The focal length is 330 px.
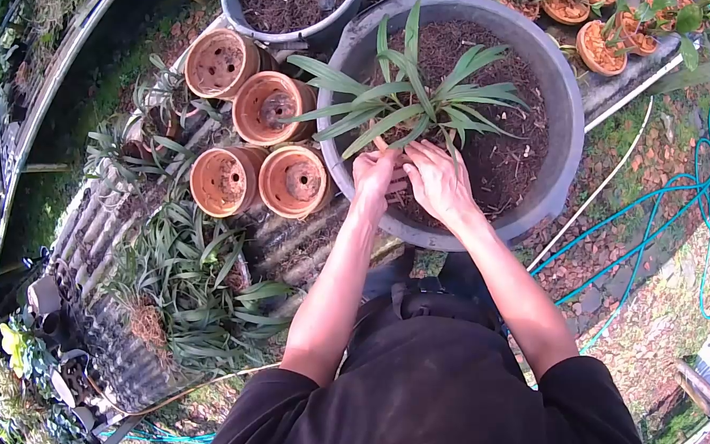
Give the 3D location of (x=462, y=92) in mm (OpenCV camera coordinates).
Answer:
(161, -198, 453)

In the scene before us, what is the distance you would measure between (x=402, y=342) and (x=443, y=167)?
0.253 meters

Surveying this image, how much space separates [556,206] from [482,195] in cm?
16.0

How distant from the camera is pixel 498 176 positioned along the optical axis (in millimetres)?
633

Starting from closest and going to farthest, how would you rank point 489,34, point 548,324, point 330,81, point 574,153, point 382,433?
point 382,433 < point 548,324 < point 330,81 < point 574,153 < point 489,34

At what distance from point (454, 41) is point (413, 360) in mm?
621

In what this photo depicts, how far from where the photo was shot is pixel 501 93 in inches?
17.32

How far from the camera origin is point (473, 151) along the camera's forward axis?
63.5 centimetres

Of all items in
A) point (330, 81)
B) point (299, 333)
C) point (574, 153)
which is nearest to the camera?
point (299, 333)

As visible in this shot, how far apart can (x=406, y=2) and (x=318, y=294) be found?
58.0 cm

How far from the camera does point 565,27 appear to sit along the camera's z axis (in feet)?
2.126

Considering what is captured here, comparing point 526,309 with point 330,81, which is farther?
point 330,81

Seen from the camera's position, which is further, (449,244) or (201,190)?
(201,190)

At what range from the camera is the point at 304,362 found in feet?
1.348

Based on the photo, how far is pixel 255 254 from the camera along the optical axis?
3.105 ft

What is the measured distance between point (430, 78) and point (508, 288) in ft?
1.457

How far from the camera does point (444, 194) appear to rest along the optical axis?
466 mm

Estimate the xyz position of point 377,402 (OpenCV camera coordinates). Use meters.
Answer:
(0.017, 0.161, 0.260)

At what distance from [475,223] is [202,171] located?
581 millimetres

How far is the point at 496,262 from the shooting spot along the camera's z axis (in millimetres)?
430

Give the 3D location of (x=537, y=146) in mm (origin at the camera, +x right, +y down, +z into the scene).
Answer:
(387, -165, 612)

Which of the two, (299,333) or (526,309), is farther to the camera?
(299,333)

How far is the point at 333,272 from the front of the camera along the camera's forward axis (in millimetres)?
461
